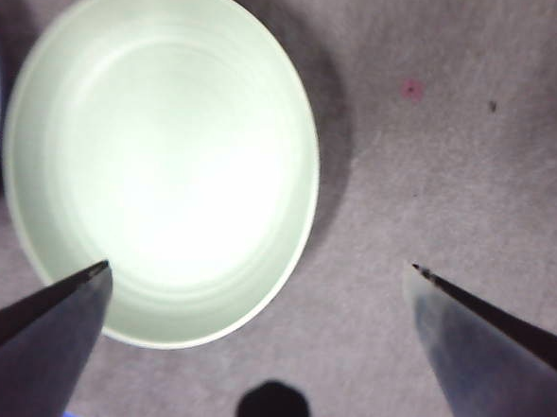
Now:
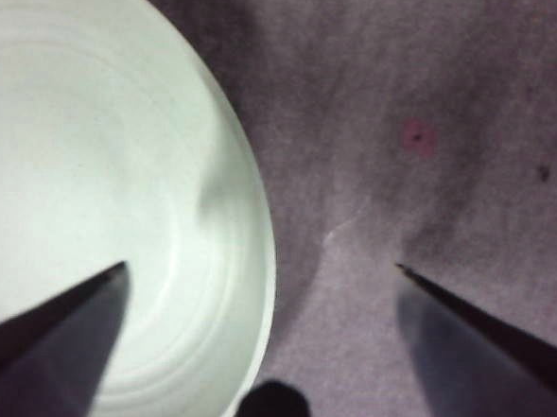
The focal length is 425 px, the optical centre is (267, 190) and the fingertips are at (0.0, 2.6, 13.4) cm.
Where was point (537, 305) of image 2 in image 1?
[498, 197]
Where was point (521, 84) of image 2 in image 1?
[473, 51]
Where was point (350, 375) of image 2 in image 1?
[370, 264]
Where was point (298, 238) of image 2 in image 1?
[334, 165]
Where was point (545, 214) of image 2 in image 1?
[496, 133]
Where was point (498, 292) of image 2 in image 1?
[471, 190]
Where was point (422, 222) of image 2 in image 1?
[415, 145]
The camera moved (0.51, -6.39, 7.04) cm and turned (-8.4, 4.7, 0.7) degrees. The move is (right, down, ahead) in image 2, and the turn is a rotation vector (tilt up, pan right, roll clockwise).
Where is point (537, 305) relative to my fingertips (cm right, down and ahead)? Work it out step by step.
Same point in image 1: (498, 197)
Lens distortion: small
With the camera's turn undone = (498, 197) rotated by (8.4, -4.7, -0.7) degrees = (456, 133)
Shift in y = 133 - 305 = -172 px
Pixels from centre = 133 - 190 = -57 px
Depth = (focal length * move down - pixels from centre * move ahead) / shift = (425 * (-6.39) - (-57) * 7.04) / (-172) = (-2715.75 - (-401.28)) / (-172) = -2314.47 / (-172) = 13.5 cm
Right of the camera = (x - centre x) * depth / focal length = (537 - 267) * 13.5 / 425 = 8.6 cm
Down from the camera = (y - centre y) * depth / focal length = (305 - 190) * 13.5 / 425 = 3.7 cm
Offset = (right, down, depth) - fingertips = (8.6, 3.7, 13.5) - (0.0, 2.6, 13.4) = (8.6, 1.1, 0.1) cm
Between the fingers? no
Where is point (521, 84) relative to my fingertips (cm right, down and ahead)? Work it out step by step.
Same point in image 1: (473, 51)
Lens distortion: small
With the camera's turn undone = (473, 51) rotated by (8.4, -4.7, -0.7) degrees = (440, -18)
Shift in y = -18 - 84 = -102 px
Pixels from centre = -18 - 190 = -208 px
Depth = (focal length * move down - pixels from centre * move ahead) / shift = (425 * (-6.39) - (-208) * 7.04) / (-102) = (-2715.75 - (-1464.32)) / (-102) = -1251.43 / (-102) = 12.3 cm
Right of the camera = (x - centre x) * depth / focal length = (521 - 267) * 12.3 / 425 = 7.4 cm
Down from the camera = (y - centre y) * depth / focal length = (84 - 190) * 12.3 / 425 = -3.1 cm
Offset = (right, down, depth) - fingertips = (7.4, -3.1, 12.3) - (0.0, 2.6, 13.4) = (7.4, -5.7, -1.1) cm
Between the fingers? no
